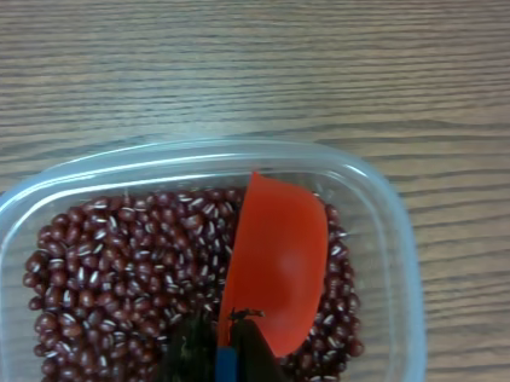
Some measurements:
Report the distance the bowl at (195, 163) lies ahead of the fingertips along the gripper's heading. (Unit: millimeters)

58 mm.

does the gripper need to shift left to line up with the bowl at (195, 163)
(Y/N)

Y.

